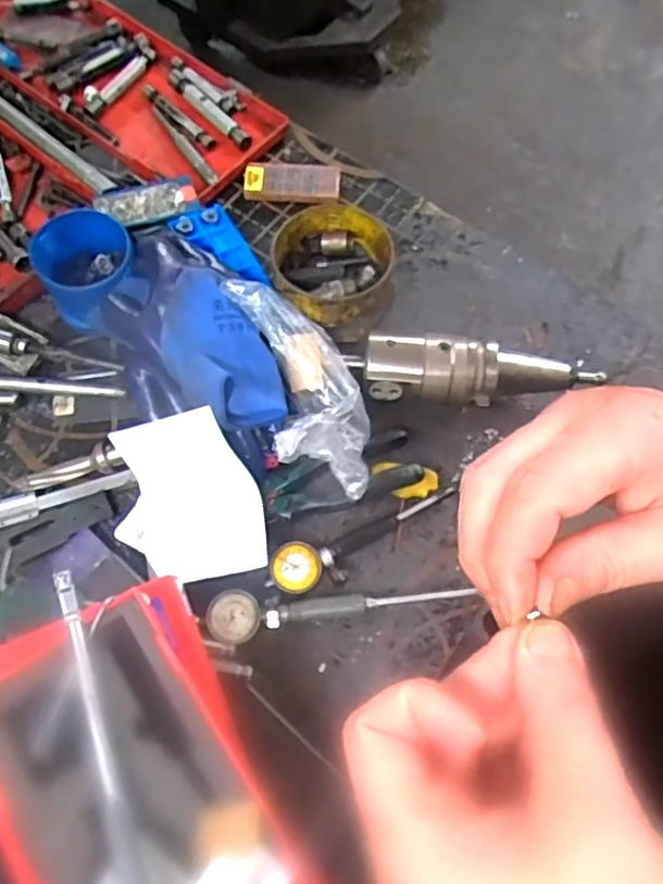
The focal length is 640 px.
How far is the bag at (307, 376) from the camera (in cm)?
53.8
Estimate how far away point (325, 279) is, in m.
0.57
